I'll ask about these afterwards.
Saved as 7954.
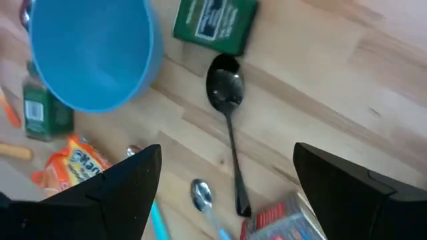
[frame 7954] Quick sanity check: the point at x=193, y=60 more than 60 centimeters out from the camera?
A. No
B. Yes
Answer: A
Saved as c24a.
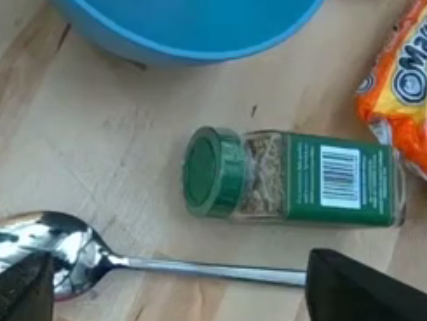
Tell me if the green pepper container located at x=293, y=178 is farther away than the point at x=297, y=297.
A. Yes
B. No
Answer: B
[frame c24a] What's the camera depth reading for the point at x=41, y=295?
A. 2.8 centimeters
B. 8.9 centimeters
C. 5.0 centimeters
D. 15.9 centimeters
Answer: B
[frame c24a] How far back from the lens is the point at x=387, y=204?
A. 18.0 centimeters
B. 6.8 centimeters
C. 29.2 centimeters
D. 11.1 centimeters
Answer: C
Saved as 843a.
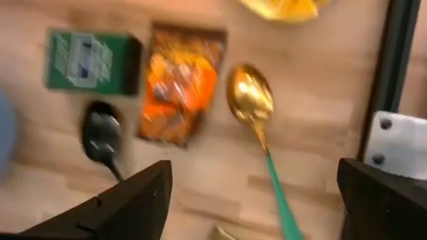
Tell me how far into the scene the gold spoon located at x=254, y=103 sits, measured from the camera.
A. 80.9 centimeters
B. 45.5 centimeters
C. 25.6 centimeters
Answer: C
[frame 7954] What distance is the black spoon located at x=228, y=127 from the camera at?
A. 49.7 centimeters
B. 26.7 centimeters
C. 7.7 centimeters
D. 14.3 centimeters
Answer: B
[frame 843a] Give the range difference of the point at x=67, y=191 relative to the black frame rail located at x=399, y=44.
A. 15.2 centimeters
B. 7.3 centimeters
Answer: B
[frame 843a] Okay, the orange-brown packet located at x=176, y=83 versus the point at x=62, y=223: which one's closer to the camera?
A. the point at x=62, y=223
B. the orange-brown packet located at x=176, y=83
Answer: A
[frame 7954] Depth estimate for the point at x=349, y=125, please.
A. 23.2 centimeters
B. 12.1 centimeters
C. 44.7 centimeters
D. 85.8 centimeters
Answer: A
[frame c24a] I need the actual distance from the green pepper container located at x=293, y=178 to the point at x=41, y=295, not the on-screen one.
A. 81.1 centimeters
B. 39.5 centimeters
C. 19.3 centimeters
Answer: C
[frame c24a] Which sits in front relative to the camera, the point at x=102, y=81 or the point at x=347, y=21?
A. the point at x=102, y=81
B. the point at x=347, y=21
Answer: A
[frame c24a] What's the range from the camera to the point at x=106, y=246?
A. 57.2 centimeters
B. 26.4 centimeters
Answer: B
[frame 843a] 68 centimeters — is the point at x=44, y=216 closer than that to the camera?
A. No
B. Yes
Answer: B
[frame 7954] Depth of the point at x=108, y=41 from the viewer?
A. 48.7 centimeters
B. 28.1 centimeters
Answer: B
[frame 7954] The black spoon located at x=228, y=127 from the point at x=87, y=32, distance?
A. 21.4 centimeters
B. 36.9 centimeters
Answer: A
